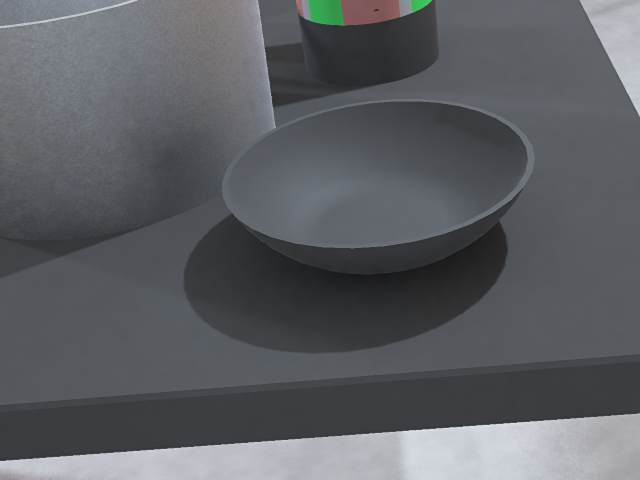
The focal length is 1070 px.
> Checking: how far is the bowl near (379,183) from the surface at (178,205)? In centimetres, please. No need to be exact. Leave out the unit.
10
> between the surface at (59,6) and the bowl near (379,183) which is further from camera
surface at (59,6)
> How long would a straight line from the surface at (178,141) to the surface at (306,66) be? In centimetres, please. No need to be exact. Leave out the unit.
18
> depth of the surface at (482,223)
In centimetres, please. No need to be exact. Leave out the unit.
44
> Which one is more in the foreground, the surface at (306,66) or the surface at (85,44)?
surface at (85,44)
